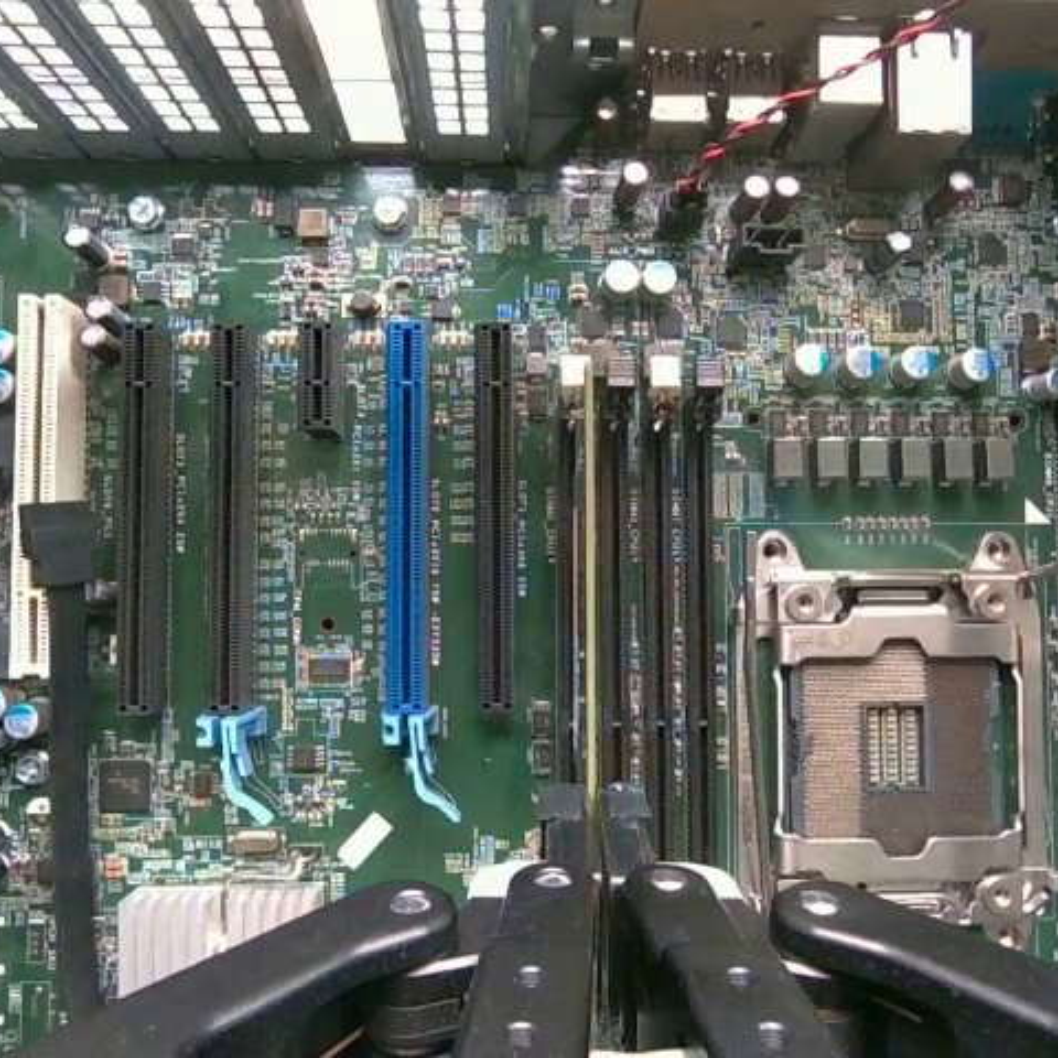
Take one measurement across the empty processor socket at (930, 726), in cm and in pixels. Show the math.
Actual size ≈ 6.7 cm
Endpoints: (781, 737), (1045, 719)
Size in pixels = √((1045 − 781)² + (737 − 719)²) = 265 px
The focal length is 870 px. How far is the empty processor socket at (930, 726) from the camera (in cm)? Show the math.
Distance = focal length × actual size ÷ size in pixels = 870 × 6.7 ÷ 265 = 22.0 cm
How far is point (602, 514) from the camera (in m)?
0.21
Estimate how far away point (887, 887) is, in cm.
20.5
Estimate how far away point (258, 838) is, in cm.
20.2
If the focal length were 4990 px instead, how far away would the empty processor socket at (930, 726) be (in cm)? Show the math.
Distance = focal length × actual size ÷ size in pixels = 4990 × 6.7 ÷ 265 = 126.2 cm
